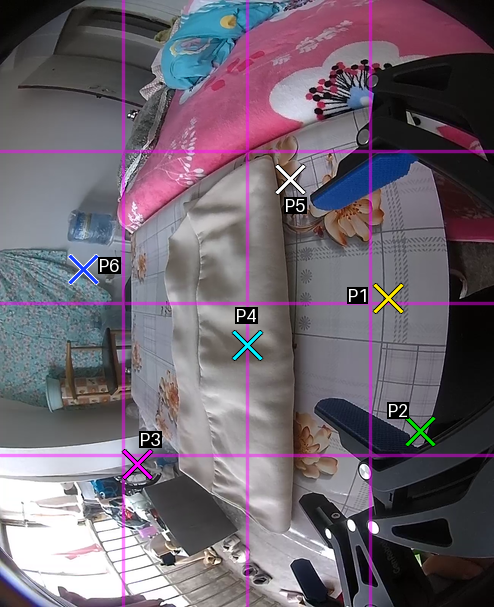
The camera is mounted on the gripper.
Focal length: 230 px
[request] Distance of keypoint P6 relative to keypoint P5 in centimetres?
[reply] 204.6 centimeters
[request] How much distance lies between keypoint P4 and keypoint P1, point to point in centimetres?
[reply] 15.1 centimeters
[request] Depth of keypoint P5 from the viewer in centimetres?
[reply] 25.0 centimeters
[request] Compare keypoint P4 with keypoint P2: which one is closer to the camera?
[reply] keypoint P2
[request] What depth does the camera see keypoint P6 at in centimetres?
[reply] 162.9 centimeters
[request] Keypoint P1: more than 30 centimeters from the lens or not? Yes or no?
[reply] no
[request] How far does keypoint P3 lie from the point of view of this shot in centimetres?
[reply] 146.8 centimeters
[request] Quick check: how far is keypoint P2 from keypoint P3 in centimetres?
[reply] 212.1 centimeters
